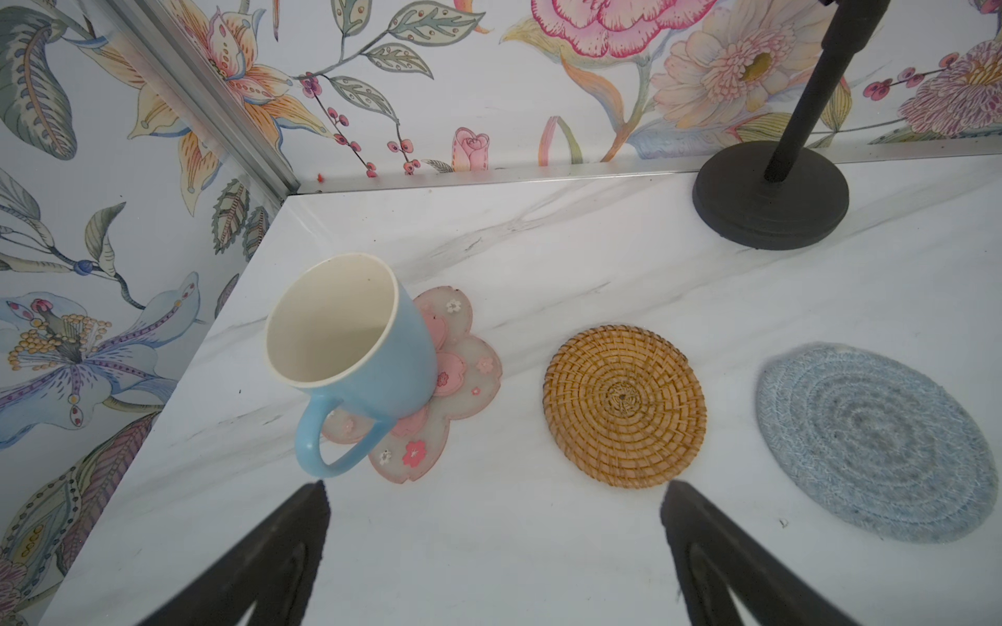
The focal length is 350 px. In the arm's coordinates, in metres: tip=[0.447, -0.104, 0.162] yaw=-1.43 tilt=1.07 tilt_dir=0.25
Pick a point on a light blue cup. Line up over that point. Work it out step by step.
Light blue cup: at (346, 331)
Spot straight below the gripper: (537, 535)
Offset right in the image ≈ -0.126 m
Offset up in the image ≈ 0.117 m
Image right, in the arm's axes = (cos(yaw), sin(yaw)) = (cos(-1.43), sin(-1.43)) = (0.140, -0.990)
Image up, in the arm's axes = (-sin(yaw), cos(yaw)) = (0.990, 0.140)
Move = offset right × image right + offset up × image up = -0.126 × (0.140, -0.990) + 0.117 × (0.990, 0.140) = (0.098, 0.141) m
Goal = tip + move = (0.447, -0.104) + (0.098, 0.141) = (0.545, 0.037) m
Distance to move = √(0.098² + 0.141²) = 0.172 m
Lined up to begin with (within 0.02 m)? 0.172 ≥ 0.02, so no
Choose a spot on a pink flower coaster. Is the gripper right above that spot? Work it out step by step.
Pink flower coaster: at (405, 455)
Spot straight below the gripper: (537, 535)
Offset right in the image ≈ -0.094 m
Offset up in the image ≈ 0.048 m
Image right, in the arm's axes = (cos(yaw), sin(yaw)) = (cos(-1.43), sin(-1.43)) = (0.140, -0.990)
Image up, in the arm's axes = (-sin(yaw), cos(yaw)) = (0.990, 0.140)
Move = offset right × image right + offset up × image up = -0.094 × (0.140, -0.990) + 0.048 × (0.990, 0.140) = (0.034, 0.100) m
Goal = tip + move = (0.447, -0.104) + (0.034, 0.100) = (0.481, -0.004) m
Distance to move = √(0.034² + 0.100²) = 0.106 m
Lined up (within 0.02 m)? 0.106 ≥ 0.02, so no
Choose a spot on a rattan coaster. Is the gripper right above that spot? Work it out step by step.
Rattan coaster: at (624, 407)
Spot straight below the gripper: (537, 535)
Offset right in the image ≈ 0.065 m
Offset up in the image ≈ 0.069 m
Image right, in the arm's axes = (cos(yaw), sin(yaw)) = (cos(-1.43), sin(-1.43)) = (0.140, -0.990)
Image up, in the arm's axes = (-sin(yaw), cos(yaw)) = (0.990, 0.140)
Move = offset right × image right + offset up × image up = 0.065 × (0.140, -0.990) + 0.069 × (0.990, 0.140) = (0.077, -0.055) m
Goal = tip + move = (0.447, -0.104) + (0.077, -0.055) = (0.524, -0.159) m
Distance to move = √(0.077² + (-0.055)²) = 0.095 m
Lined up (within 0.02 m)? 0.095 ≥ 0.02, so no
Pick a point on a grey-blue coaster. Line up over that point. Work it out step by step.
Grey-blue coaster: at (874, 442)
Spot straight below the gripper: (537, 535)
Offset right in the image ≈ 0.200 m
Offset up in the image ≈ 0.040 m
Image right, in the arm's axes = (cos(yaw), sin(yaw)) = (cos(-1.43), sin(-1.43)) = (0.140, -0.990)
Image up, in the arm's axes = (-sin(yaw), cos(yaw)) = (0.990, 0.140)
Move = offset right × image right + offset up × image up = 0.200 × (0.140, -0.990) + 0.040 × (0.990, 0.140) = (0.068, -0.192) m
Goal = tip + move = (0.447, -0.104) + (0.068, -0.192) = (0.515, -0.296) m
Distance to move = √(0.068² + (-0.192)²) = 0.204 m
Lined up to begin with (within 0.02 m)? 0.204 ≥ 0.02, so no
